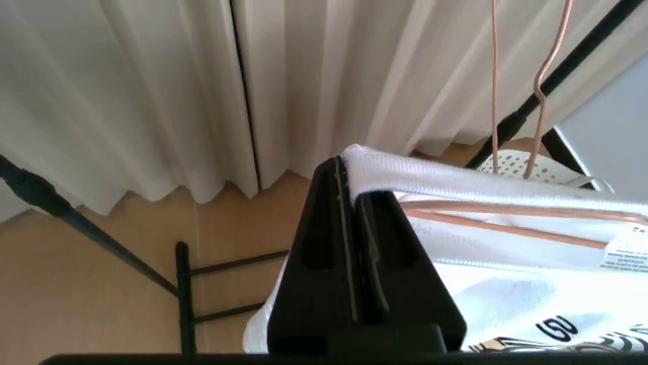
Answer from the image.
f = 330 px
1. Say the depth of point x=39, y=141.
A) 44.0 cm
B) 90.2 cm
B)
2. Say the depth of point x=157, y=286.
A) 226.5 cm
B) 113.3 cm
B)
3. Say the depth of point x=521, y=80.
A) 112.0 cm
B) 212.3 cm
A)
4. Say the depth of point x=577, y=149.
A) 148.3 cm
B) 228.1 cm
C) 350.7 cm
A)
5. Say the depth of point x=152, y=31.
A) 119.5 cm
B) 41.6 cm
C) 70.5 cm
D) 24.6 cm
C)
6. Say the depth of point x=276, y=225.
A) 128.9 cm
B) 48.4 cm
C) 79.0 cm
A)
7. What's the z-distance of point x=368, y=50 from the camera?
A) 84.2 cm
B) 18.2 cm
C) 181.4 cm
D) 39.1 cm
A)
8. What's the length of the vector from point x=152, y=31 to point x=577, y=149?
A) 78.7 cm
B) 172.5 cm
B)
